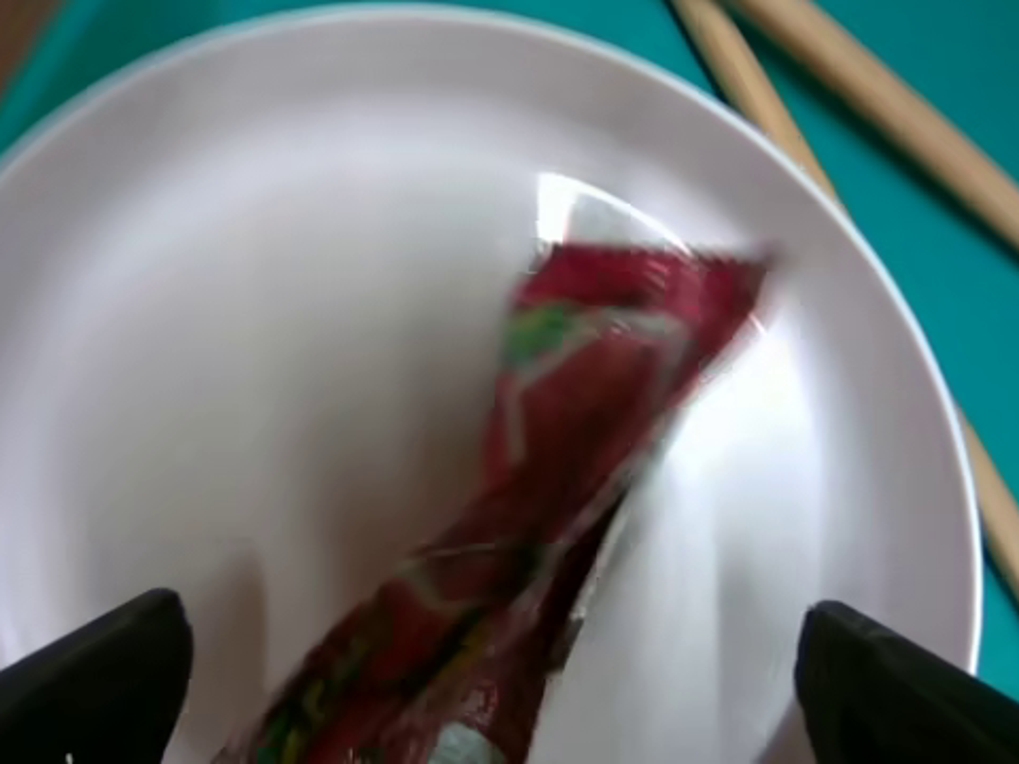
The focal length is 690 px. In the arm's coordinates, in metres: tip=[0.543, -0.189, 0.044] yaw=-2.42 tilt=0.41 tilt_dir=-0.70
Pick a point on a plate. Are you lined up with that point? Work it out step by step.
Plate: pixel (200, 361)
Spot straight below the gripper: (491, 618)
Gap right in the picture ≈ -0.060 m
Gap up in the picture ≈ 0.035 m
Picture right, in the arm's axes = (cos(yaw), sin(yaw)) = (cos(-2.42), sin(-2.42)) = (-0.751, -0.661)
Picture up, in the arm's axes = (-sin(yaw), cos(yaw)) = (0.661, -0.751)
Move = gap right × picture right + gap up × picture up = -0.060 × (-0.751, -0.661) + 0.035 × (0.661, -0.751) = (0.068, 0.013) m
Goal = tip + move = (0.543, -0.189) + (0.068, 0.013) = (0.611, -0.176) m
Distance to move = √(0.068² + 0.013²) = 0.069 m
Lined up (within 0.02 m)? 0.069 ≥ 0.02, so no
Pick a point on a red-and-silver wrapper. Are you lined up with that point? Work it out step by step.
Red-and-silver wrapper: pixel (591, 448)
Spot straight below the gripper: (491, 618)
Gap right in the picture ≈ 0.014 m
Gap up in the picture ≈ 0.022 m
Picture right, in the arm's axes = (cos(yaw), sin(yaw)) = (cos(-2.42), sin(-2.42)) = (-0.751, -0.661)
Picture up, in the arm's axes = (-sin(yaw), cos(yaw)) = (0.661, -0.751)
Move = gap right × picture right + gap up × picture up = 0.014 × (-0.751, -0.661) + 0.022 × (0.661, -0.751) = (0.004, -0.026) m
Goal = tip + move = (0.543, -0.189) + (0.004, -0.026) = (0.547, -0.215) m
Distance to move = √(0.004² + (-0.026)²) = 0.026 m
Lined up (within 0.02 m)? 0.026 ≥ 0.02, so no
